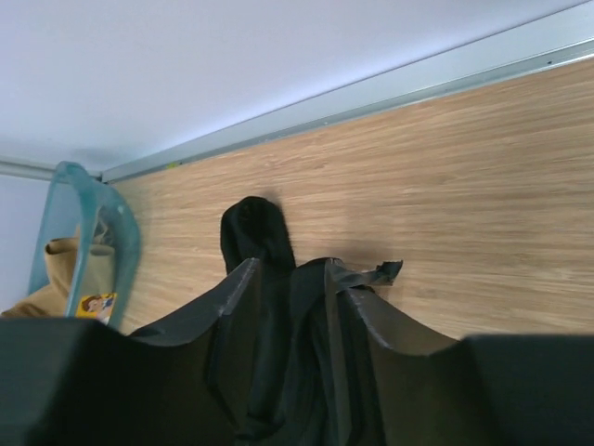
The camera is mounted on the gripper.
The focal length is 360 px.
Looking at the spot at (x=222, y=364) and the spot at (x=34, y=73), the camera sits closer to the spot at (x=222, y=364).
